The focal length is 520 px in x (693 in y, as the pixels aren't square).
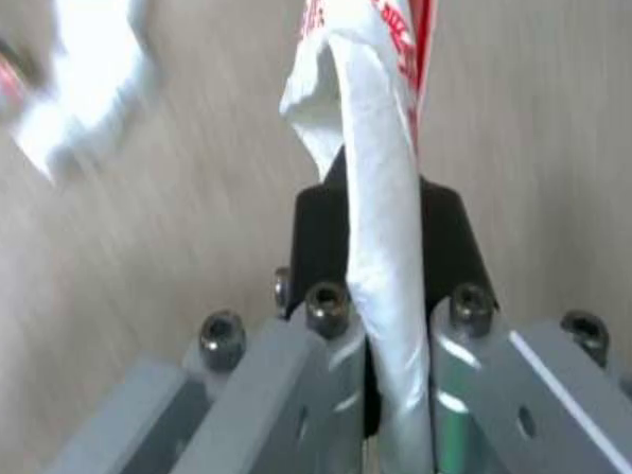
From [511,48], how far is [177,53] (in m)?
0.26

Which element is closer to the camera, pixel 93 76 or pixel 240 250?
pixel 240 250

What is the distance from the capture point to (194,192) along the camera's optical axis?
377 mm

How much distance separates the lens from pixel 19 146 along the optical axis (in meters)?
0.46

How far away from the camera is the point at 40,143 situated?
444mm

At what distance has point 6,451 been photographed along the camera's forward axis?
0.37 meters

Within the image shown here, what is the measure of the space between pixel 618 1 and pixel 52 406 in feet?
1.39

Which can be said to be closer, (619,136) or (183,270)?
(619,136)

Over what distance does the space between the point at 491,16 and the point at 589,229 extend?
125 millimetres

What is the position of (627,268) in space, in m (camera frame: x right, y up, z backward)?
(0.162, -0.012, -0.267)

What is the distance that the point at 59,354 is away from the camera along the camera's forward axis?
1.236 feet

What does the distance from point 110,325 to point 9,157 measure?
181 millimetres

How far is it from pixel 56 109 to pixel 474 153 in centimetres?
34.8

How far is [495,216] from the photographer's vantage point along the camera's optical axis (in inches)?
11.75

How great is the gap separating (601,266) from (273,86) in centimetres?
23.4

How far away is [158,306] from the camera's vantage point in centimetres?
36.2

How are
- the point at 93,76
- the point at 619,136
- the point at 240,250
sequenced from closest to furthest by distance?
the point at 619,136
the point at 240,250
the point at 93,76

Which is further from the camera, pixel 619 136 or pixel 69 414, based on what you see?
pixel 69 414

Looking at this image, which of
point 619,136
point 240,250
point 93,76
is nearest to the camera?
point 619,136

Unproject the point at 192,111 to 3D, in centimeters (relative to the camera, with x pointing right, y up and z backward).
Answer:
(-9.6, 7.3, -39.9)

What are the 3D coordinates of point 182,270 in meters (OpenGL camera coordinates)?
(-0.092, -0.017, -0.364)

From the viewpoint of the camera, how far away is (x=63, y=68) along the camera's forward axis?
460 mm

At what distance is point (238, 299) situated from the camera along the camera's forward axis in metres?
0.34
